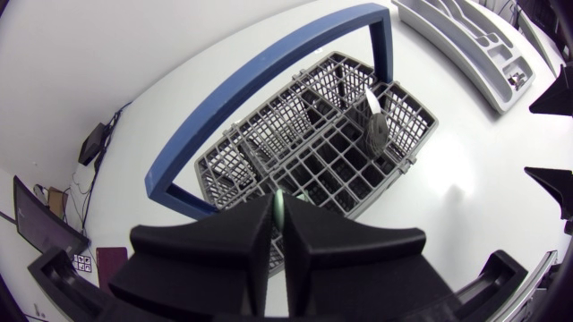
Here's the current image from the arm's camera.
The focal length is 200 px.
Is pixel (425, 119) further back in the scene than pixel (214, 111)?
yes
Figure out whether pixel (198, 162) or pixel (168, 107) is nearer the camera. Tell me briefly.
pixel (198, 162)
By what amount is pixel (442, 142) deeper than pixel (357, 178)? Tell me briefly.
Pixel (442, 142) sits 8.0 centimeters further back.
depth of pixel (338, 69)
Tell me briefly.
Close to 21.1 centimeters.
